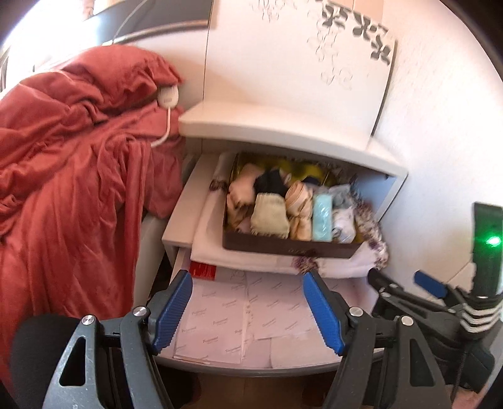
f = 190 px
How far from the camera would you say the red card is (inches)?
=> 16.2 in
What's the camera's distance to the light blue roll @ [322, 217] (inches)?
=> 13.6 in
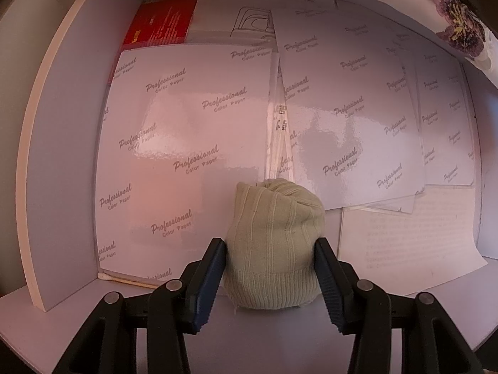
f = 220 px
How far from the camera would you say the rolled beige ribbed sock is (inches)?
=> 4.2 in
